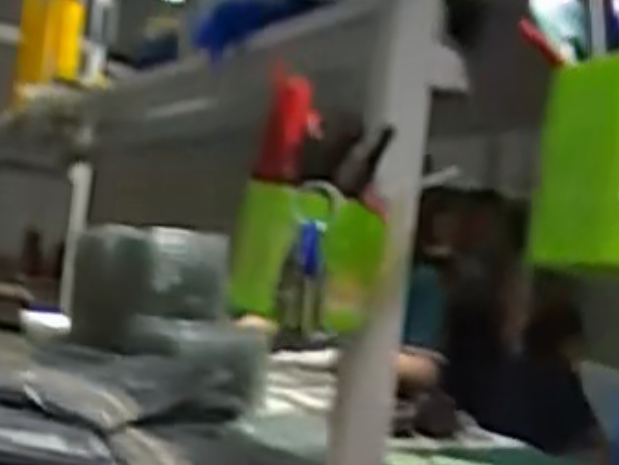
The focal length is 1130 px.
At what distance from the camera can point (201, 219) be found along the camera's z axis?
273.0 cm

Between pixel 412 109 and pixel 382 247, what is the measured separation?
114 mm

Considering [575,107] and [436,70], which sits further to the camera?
[436,70]

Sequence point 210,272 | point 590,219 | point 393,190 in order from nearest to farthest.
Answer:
point 590,219 → point 393,190 → point 210,272

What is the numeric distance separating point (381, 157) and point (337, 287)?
8.9 cm

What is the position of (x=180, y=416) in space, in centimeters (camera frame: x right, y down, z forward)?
(-10.1, 14.4, 88.0)

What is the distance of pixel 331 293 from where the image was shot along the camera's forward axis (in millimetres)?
731

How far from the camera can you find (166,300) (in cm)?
263.7

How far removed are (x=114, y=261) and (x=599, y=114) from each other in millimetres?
2437

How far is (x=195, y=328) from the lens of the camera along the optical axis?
241.7cm

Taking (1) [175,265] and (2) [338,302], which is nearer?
(2) [338,302]

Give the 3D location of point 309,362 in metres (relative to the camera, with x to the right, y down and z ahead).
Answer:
(0.000, 0.313, 2.704)

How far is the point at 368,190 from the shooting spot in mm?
726

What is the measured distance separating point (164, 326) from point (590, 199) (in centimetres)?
210.2

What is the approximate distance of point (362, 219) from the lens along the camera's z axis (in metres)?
0.73

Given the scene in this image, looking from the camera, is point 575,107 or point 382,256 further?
point 382,256

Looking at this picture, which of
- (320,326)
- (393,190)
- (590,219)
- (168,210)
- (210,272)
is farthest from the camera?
(168,210)

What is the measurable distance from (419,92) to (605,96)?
0.38m

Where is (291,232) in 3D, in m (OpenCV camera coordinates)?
(-0.011, 0.000, 0.681)

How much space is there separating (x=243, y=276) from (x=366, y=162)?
0.11 metres

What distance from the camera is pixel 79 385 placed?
2.656 ft

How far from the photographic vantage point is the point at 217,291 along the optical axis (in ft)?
8.16

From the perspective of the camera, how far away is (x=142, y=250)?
8.415 ft
